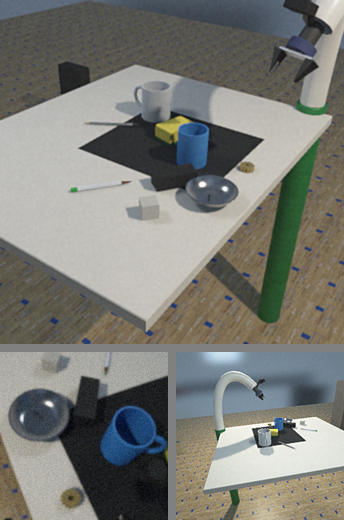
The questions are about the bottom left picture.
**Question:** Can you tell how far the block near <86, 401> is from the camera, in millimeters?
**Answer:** 389 millimeters

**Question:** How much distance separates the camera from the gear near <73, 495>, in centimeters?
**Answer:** 33.7 centimeters

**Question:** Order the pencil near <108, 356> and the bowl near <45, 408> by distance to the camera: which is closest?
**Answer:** the bowl

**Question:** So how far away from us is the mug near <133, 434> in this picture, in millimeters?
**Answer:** 394 millimeters

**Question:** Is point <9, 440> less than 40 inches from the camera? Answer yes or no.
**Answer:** yes

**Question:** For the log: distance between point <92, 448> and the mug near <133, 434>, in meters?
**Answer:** 0.082 meters

